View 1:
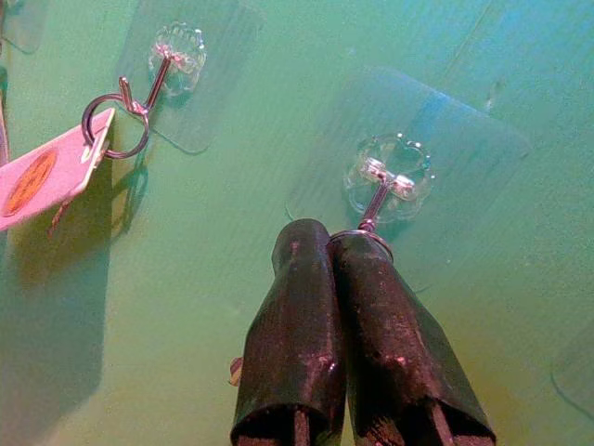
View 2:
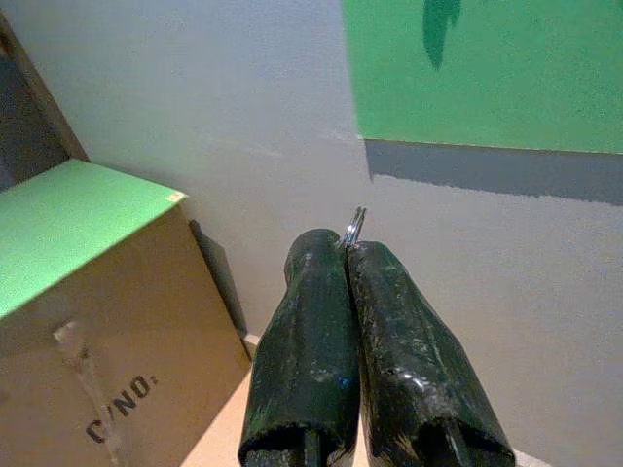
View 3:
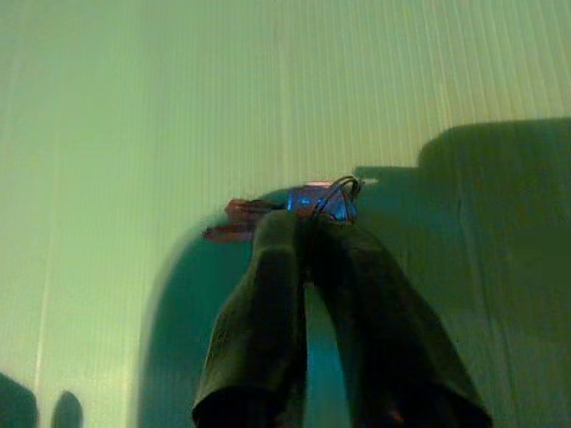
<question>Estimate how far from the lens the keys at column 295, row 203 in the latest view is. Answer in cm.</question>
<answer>Close to 11.8 cm.</answer>
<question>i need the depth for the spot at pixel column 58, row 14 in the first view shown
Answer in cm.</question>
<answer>Close to 17.4 cm.</answer>
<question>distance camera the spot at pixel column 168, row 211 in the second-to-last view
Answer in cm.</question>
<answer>Somewhere near 62.0 cm.</answer>
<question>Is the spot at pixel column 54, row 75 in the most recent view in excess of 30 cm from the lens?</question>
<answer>nope</answer>
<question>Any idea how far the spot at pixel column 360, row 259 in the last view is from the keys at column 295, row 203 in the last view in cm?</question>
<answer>Just about 4.3 cm.</answer>
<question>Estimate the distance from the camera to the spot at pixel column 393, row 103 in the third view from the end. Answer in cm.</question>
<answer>Roughly 11.9 cm from the viewpoint.</answer>
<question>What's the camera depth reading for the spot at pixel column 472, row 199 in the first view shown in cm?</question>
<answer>The depth is 11.3 cm.</answer>
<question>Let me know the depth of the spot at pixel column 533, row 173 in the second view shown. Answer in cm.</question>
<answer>Depth: 33.1 cm.</answer>
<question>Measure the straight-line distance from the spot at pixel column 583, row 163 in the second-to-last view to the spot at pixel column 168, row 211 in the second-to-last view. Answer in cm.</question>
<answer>I'd say 54.0 cm.</answer>
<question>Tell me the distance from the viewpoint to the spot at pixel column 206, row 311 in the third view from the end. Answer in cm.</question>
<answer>I'd estimate 15.5 cm.</answer>
